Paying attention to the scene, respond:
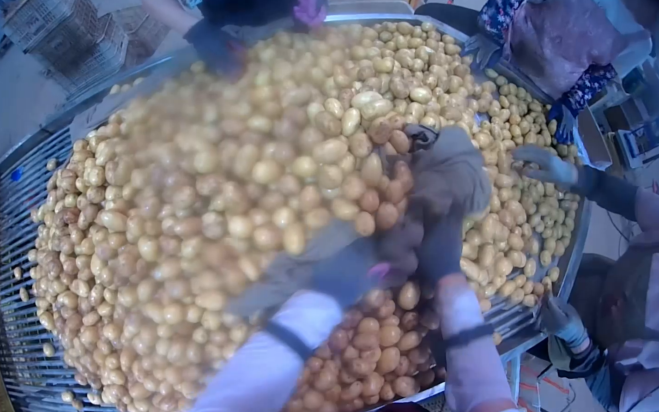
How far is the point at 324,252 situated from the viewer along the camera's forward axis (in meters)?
0.443

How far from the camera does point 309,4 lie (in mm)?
554

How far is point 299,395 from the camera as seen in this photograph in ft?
1.450

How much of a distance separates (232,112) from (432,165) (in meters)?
0.366

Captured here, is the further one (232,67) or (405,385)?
(232,67)

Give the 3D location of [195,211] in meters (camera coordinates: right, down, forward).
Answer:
(-0.222, 0.006, 0.436)

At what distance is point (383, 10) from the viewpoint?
0.992m

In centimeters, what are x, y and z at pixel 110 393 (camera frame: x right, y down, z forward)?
(-49.6, 41.3, 38.8)

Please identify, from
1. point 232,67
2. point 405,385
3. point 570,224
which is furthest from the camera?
point 570,224

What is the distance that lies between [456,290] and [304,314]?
248mm

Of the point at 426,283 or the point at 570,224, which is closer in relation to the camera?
the point at 426,283

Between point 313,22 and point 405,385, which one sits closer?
point 405,385

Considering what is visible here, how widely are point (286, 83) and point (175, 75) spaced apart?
0.300 meters

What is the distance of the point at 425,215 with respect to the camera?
487 millimetres

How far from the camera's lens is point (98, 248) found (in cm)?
40.2

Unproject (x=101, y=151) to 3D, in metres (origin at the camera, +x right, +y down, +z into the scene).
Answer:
(-0.447, -0.122, 0.421)

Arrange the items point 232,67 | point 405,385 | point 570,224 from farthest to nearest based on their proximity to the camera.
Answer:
point 570,224
point 232,67
point 405,385

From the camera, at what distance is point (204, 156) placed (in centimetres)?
41.6

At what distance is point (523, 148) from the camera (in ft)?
2.113

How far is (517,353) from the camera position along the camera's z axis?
1.601 feet

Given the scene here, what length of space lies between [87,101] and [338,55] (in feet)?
2.347

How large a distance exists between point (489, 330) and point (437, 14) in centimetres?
91.3

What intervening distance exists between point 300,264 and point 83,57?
1718mm
